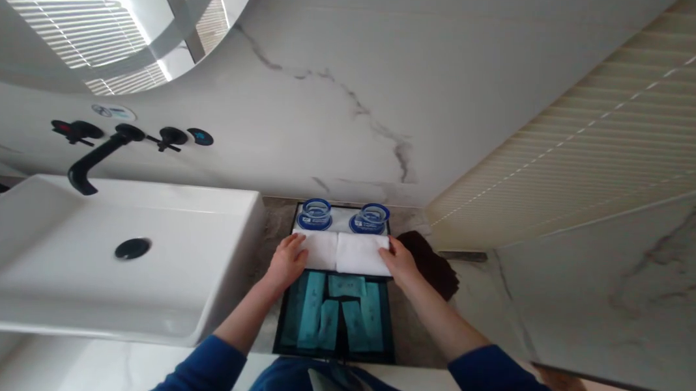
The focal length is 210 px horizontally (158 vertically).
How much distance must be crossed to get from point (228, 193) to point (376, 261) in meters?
0.42

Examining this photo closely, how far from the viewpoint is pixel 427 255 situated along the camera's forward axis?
1.985 feet

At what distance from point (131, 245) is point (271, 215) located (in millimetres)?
376

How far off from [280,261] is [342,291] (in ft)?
0.75

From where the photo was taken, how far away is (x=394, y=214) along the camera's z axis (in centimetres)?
75.5

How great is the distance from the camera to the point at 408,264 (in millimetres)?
421

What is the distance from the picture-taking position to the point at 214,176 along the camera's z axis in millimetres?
532

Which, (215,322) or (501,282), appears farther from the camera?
(501,282)

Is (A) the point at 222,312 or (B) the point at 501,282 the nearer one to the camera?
(A) the point at 222,312

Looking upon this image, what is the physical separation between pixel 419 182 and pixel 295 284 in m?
0.49

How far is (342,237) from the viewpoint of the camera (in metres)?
0.49

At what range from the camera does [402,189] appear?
2.208ft

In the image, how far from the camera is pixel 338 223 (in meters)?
0.58

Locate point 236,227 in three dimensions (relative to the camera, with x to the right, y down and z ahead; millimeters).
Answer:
(-290, 111, 501)

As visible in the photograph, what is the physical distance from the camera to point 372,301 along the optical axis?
0.50 m

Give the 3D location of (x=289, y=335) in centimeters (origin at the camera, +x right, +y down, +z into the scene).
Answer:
(-12.3, 39.2, 41.9)

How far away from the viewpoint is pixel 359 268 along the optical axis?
17.65 inches

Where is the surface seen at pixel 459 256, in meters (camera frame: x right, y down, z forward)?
(0.768, 0.569, 1.600)

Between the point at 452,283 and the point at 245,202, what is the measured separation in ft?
1.95

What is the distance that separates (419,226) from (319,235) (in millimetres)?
382
